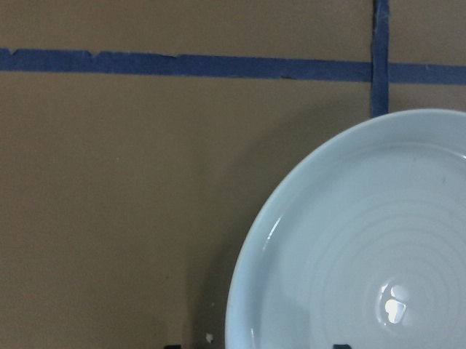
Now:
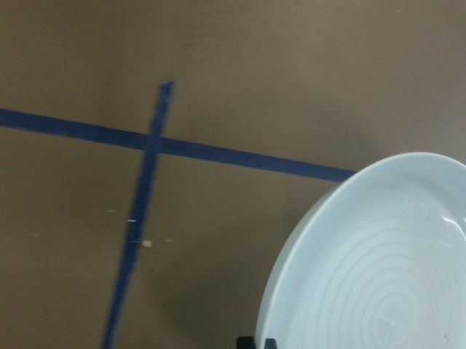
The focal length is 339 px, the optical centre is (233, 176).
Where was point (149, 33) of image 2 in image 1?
out of view
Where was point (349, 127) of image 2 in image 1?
out of view
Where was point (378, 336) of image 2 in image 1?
out of view
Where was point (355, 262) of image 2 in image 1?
out of view
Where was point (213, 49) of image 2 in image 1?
out of view
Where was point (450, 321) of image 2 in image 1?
out of view
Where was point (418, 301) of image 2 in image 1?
out of view
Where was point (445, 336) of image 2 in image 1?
out of view
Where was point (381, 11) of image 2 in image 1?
out of view
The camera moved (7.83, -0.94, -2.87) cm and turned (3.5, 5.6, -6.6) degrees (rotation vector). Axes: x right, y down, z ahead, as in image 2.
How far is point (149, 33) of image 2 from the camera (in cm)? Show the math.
Match in image 1: out of view, so can't triangulate
Estimated depth ≈ 19.7 cm
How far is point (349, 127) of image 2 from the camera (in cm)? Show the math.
Match in image 1: out of view, so can't triangulate
Estimated depth ≈ 22.9 cm
